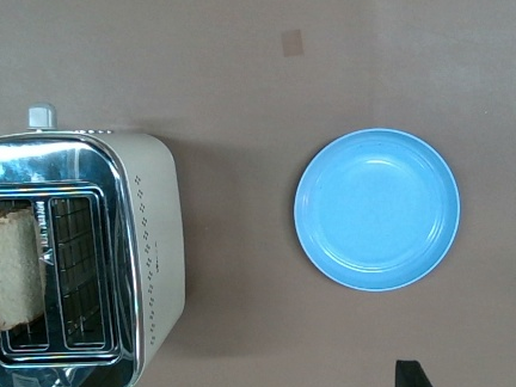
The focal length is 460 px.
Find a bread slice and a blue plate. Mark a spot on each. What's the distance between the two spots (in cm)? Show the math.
Bread slice: at (1, 277), depth ~ 38.4 cm
Blue plate: at (378, 196), depth ~ 57.1 cm
Offset in the image plane ~ 35.6 cm
Depth offset = 57.1 - 38.4 = 18.7 cm
Distance = sqrt(offset in the image plane**2 + depth offset**2) = sqrt(35.6**2 + 18.7**2) = 40.2 cm
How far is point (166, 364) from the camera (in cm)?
61.4
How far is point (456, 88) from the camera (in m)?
0.561
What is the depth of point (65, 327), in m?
0.421
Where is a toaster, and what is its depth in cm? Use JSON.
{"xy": [99, 188], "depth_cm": 39.7}
